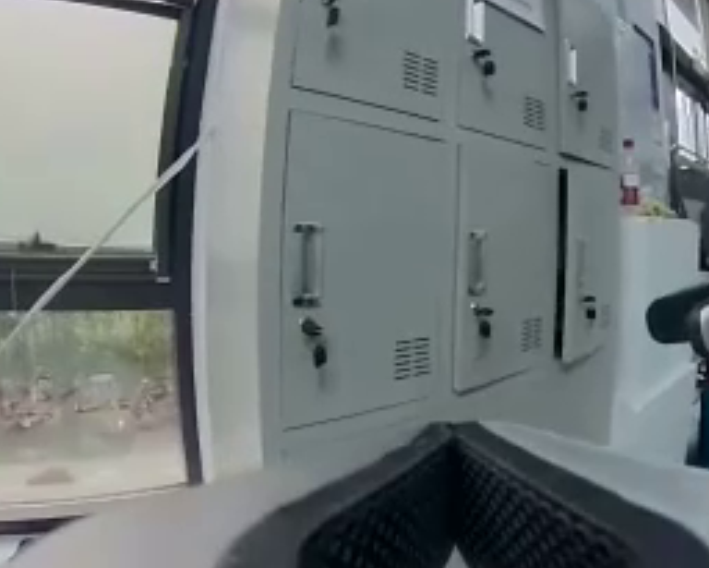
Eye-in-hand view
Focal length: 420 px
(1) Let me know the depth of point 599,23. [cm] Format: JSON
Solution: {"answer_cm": 83.7}
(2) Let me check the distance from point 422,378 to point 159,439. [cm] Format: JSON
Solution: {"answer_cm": 96.2}
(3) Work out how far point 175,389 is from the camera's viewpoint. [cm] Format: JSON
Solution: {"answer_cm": 120.0}
